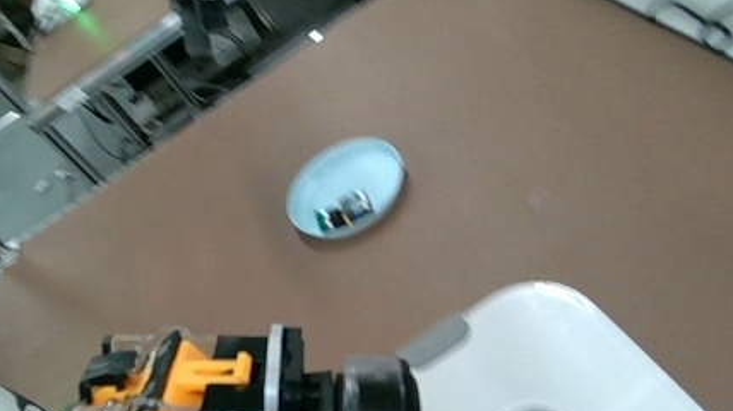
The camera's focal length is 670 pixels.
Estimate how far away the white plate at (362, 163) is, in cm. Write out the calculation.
Real size ≈ 18.4 cm
Edge pixels: (289, 217), (401, 161)
Apparent size = sqrt((401 - 289)^2 + (217 - 161)^2) = 125 px
Depth = focal length * real size / apparent size = 670 * 18.4 / 125 = 98.6 cm
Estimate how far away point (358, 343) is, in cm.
79.7
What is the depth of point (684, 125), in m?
0.771
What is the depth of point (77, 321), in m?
1.111
